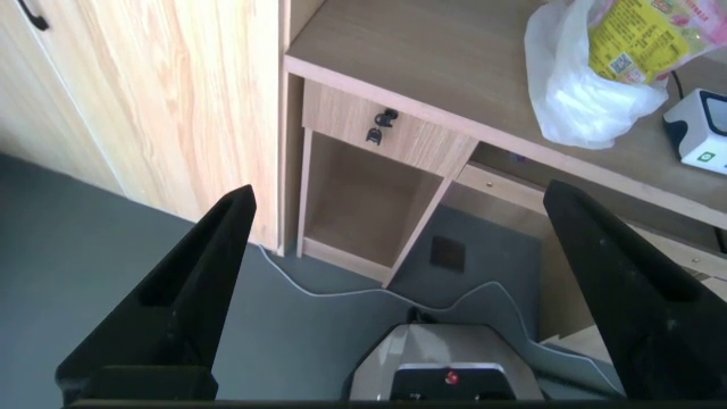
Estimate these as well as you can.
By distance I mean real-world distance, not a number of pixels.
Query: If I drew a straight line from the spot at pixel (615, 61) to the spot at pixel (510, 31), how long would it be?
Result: about 8.0 inches
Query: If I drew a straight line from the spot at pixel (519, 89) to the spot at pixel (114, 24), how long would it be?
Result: about 24.2 inches
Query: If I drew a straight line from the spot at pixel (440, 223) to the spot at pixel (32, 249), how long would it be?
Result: about 42.3 inches
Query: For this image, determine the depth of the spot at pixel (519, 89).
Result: about 22.5 inches
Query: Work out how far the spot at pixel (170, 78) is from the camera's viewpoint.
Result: about 23.5 inches
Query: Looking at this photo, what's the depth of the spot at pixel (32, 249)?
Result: about 35.5 inches
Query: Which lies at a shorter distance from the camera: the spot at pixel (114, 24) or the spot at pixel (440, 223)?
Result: the spot at pixel (114, 24)
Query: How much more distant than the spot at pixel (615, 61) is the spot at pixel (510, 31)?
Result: about 5.7 inches
